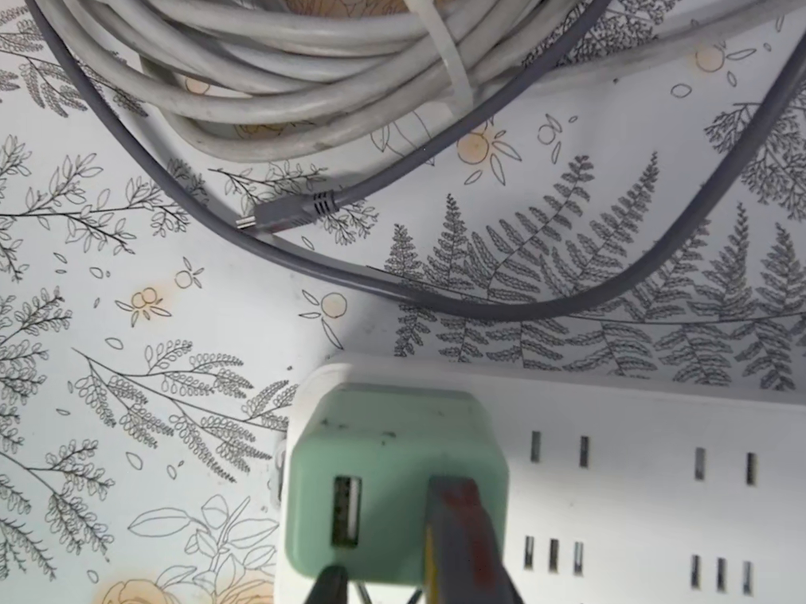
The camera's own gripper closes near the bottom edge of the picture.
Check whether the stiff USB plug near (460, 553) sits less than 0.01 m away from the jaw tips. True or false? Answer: False.
